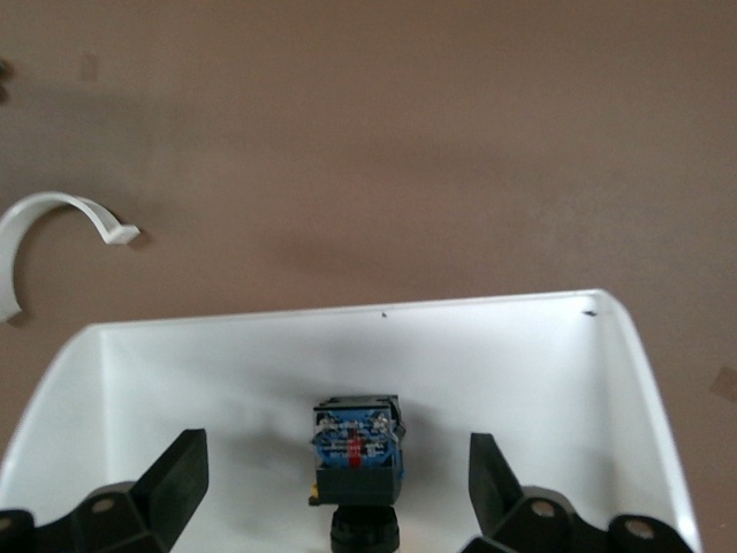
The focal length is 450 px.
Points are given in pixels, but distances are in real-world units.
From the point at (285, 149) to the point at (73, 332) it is 31.0 centimeters.
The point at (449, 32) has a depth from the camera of 41.1 centimeters.
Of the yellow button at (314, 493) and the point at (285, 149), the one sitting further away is the point at (285, 149).
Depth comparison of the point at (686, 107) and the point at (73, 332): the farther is the point at (73, 332).
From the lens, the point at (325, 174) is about 43.2 centimeters away.
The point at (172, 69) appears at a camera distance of 46.4 centimeters.
